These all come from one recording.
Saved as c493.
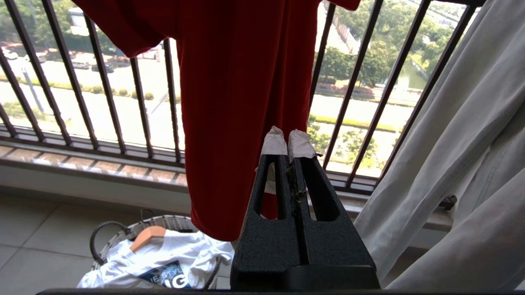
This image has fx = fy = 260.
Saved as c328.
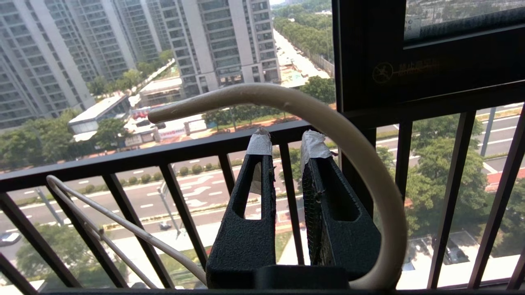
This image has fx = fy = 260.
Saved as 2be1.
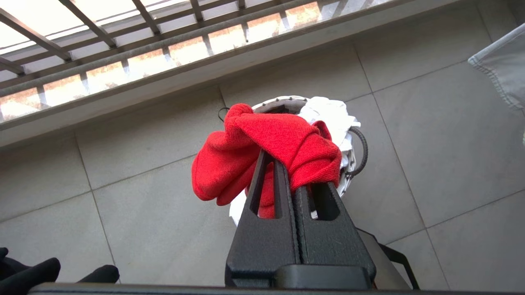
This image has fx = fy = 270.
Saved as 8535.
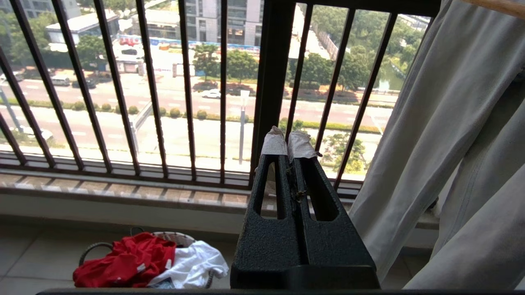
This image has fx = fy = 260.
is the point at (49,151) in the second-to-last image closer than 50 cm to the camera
No.
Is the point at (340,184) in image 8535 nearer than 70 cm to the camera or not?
No.
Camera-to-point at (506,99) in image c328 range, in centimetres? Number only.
48.7
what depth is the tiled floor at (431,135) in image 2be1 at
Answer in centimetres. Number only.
114.1
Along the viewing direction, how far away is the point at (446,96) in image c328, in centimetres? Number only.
49.1
